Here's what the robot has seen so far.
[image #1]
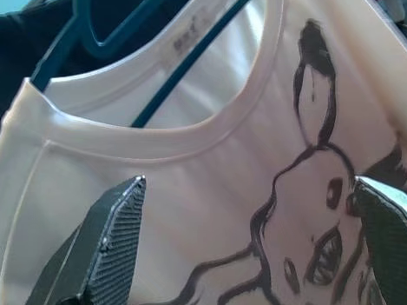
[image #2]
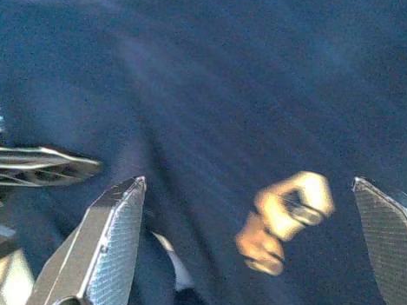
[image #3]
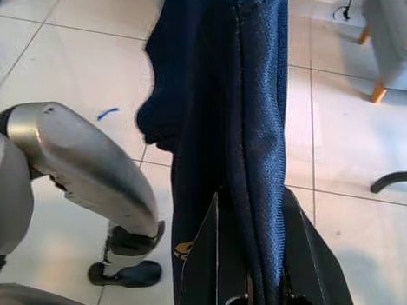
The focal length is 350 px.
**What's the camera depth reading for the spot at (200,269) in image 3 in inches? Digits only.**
2.7

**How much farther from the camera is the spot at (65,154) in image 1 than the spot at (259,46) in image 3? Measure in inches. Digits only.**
4.4

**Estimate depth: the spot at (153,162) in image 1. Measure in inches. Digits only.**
8.4

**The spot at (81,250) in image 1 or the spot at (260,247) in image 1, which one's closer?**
spot at (81,250) in image 1

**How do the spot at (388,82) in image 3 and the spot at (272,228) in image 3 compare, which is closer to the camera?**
spot at (272,228) in image 3

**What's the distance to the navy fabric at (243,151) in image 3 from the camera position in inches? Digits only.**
2.8

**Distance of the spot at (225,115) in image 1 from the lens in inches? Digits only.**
9.3

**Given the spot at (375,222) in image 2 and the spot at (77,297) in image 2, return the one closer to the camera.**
spot at (77,297) in image 2

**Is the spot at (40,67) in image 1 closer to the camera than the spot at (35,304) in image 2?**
No

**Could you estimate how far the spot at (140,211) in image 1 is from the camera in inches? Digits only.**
4.3

